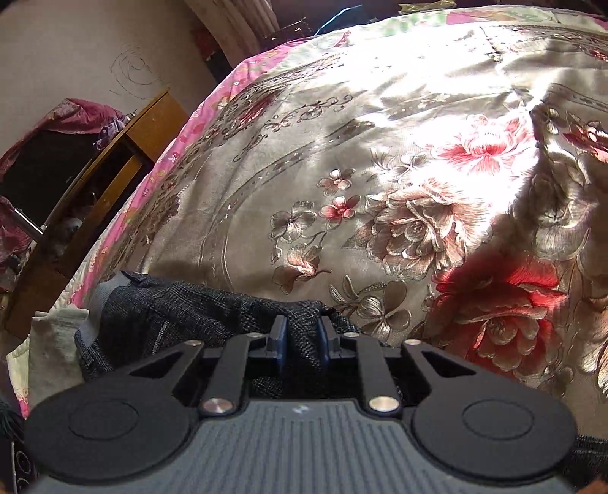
Operator: How far away does the bedspread at (418, 190) sit from the point where this was shot (cm)? No need to be exact.
Robot: 22 cm
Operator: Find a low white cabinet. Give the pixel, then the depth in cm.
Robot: No low white cabinet in this image
